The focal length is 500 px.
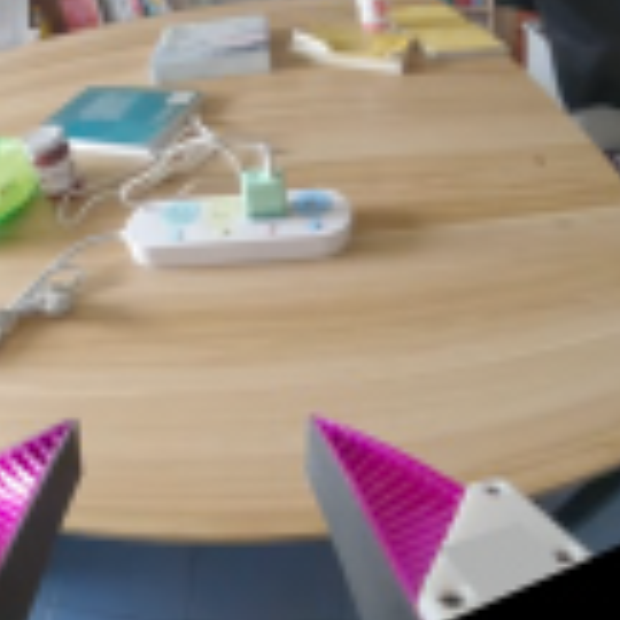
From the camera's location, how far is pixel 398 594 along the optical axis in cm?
8.3

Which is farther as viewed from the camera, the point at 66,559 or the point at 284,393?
the point at 66,559

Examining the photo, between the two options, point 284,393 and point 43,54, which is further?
point 43,54

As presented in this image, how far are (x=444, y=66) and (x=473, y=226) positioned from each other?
0.422 meters

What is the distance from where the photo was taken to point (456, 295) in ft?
1.523

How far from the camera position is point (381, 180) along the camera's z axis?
1.901 ft

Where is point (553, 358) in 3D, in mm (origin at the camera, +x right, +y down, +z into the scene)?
(224, 51, 412)

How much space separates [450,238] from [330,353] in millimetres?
191

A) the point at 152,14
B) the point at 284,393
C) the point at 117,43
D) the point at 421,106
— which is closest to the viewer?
the point at 284,393

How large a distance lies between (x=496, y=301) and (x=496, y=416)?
0.398ft

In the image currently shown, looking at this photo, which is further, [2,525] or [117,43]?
[117,43]

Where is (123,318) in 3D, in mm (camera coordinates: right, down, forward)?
(-176, 11, 458)

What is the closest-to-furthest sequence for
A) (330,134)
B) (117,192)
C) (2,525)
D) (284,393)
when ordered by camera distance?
(2,525) < (284,393) < (117,192) < (330,134)

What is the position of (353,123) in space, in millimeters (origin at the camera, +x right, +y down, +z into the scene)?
(69, -254, 668)

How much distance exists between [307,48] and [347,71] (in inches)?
3.41

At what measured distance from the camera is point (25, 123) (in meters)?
0.745

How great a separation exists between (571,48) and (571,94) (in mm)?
191

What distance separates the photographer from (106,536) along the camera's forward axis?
33.0cm

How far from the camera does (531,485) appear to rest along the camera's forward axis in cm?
34.2

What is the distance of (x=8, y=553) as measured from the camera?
8.1 centimetres

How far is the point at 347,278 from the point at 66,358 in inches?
10.88

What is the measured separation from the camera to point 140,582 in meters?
0.984

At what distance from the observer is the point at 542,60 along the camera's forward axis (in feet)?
6.189
